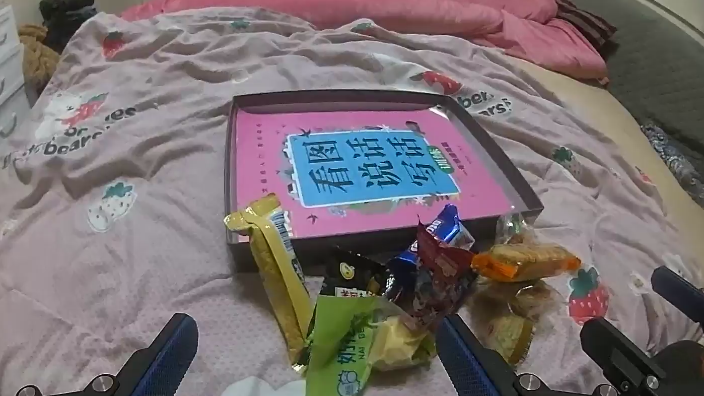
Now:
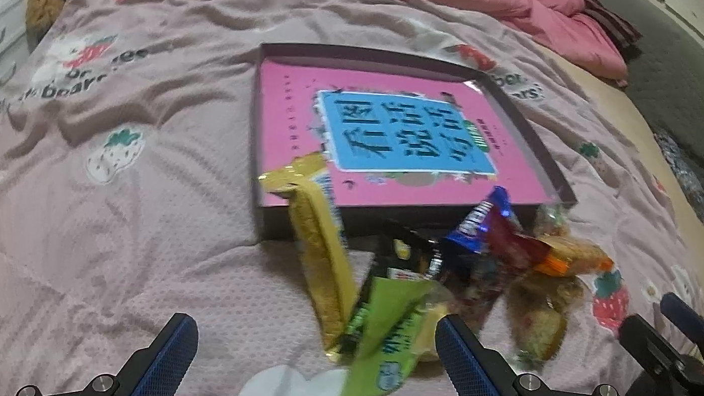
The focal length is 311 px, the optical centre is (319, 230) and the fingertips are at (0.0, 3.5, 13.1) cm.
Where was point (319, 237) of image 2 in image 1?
[274, 266]
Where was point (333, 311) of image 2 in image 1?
[293, 329]
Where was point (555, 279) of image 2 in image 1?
[514, 285]
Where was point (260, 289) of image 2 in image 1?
[234, 314]
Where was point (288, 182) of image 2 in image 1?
[246, 222]
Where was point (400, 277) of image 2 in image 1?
[345, 295]
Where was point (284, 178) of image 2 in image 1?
[243, 218]
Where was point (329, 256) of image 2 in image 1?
[283, 281]
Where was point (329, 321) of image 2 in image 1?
[291, 337]
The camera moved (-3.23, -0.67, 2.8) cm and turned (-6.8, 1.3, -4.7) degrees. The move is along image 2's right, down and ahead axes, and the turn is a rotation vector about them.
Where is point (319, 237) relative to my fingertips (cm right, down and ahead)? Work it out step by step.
Same point in image 1: (274, 266)
Lens distortion: small
Corrected for the turn = (274, 266) rotated by (6.8, -1.3, 4.7) degrees = (266, 225)
Disparity in x = 266 − 319 = -53 px
Pixels from centre = 266 − 319 = -53 px
Depth = (focal length × move right − pixels from centre × move ahead) ÷ disparity = (311 × (-3.23) − (-53) × 2.8) ÷ (-53) = (-1004.53 − (-148.4)) ÷ (-53) = -856.13 ÷ (-53) = 16.2 cm
Right of the camera = (x − centre x) × depth ÷ focal length = (319 − 319) × 16.2 ÷ 311 = 0.0 cm
Down from the camera = (y − centre y) × depth ÷ focal length = (237 − 230) × 16.2 ÷ 311 = 0.4 cm
Offset = (right, down, depth) − fingertips = (0.0, 0.4, 16.2) − (0.0, 3.5, 13.1) = (0.0, -3.1, 3.1) cm
Between the fingers? no
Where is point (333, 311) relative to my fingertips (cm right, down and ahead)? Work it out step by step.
Same point in image 1: (293, 329)
Lens distortion: small
Corrected for the turn = (293, 329) rotated by (6.8, -1.3, 4.7) degrees = (280, 287)
Disparity in x = 280 − 333 = -53 px
Pixels from centre = 280 − 319 = -39 px
Depth = (focal length × move right − pixels from centre × move ahead) ÷ disparity = (311 × (-3.23) − (-39) × 2.8) ÷ (-53) = (-1004.53 − (-109.2)) ÷ (-53) = -895.33 ÷ (-53) = 16.9 cm
Right of the camera = (x − centre x) × depth ÷ focal length = (333 − 319) × 16.9 ÷ 311 = 0.8 cm
Down from the camera = (y − centre y) × depth ÷ focal length = (311 − 230) × 16.9 ÷ 311 = 4.4 cm
Offset = (right, down, depth) − fingertips = (0.8, 4.4, 16.9) − (0.0, 3.5, 13.1) = (0.8, 0.9, 3.8) cm
Between the fingers? no
